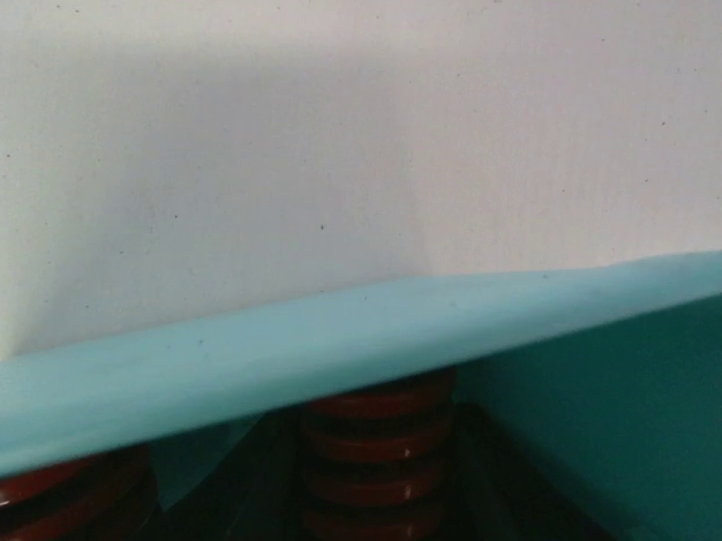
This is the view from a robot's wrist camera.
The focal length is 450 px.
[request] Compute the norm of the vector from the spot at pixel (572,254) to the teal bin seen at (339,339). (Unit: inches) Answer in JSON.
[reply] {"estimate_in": 2.5}
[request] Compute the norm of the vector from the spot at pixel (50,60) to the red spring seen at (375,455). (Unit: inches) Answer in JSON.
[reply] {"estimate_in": 3.8}
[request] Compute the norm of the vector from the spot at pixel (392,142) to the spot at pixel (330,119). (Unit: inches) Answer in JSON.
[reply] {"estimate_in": 0.6}
